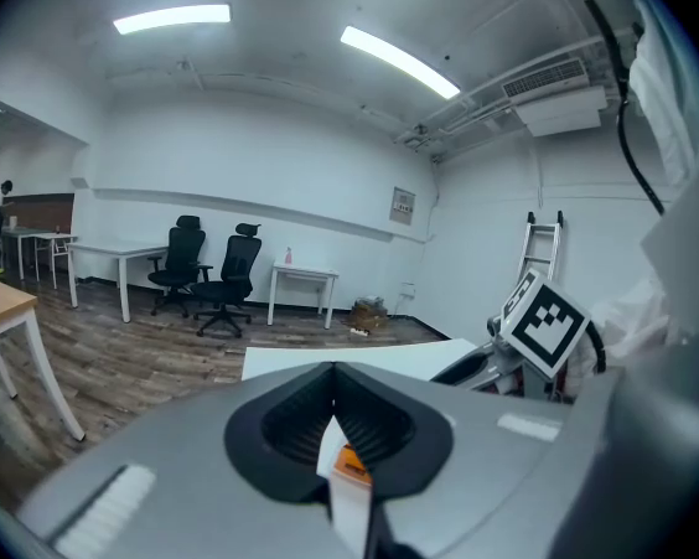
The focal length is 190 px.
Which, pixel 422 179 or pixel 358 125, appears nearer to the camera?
pixel 358 125

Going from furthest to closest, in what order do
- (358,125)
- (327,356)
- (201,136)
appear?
(358,125) → (201,136) → (327,356)

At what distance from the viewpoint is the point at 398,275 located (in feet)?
9.079

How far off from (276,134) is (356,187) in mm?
1174

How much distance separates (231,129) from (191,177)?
2.402 ft

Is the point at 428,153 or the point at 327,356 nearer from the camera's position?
the point at 327,356

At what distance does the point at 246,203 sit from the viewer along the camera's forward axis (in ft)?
6.250

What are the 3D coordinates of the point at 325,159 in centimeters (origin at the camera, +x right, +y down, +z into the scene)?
(-27.3, -147.1, 204.2)

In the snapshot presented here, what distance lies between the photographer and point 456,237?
2335 millimetres

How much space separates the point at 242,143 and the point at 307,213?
1.164 m

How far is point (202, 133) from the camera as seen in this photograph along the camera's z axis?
144.3cm

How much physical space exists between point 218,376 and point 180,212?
6.291 ft

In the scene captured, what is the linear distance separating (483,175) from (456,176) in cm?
43.5

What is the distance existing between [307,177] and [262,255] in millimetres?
1095

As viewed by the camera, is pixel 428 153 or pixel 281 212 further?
pixel 428 153

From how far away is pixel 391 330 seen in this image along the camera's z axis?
243.9cm

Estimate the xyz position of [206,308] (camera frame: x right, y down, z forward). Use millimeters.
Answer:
(-1635, 341, 1804)

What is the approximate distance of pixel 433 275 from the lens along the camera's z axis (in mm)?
2638

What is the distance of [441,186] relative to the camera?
2562 mm

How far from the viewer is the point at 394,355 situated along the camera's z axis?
540 millimetres

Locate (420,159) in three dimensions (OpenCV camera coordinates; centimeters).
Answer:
(110.8, -180.4, 249.0)

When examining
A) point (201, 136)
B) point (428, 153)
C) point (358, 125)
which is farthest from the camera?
point (428, 153)

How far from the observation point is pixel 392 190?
2.435 m
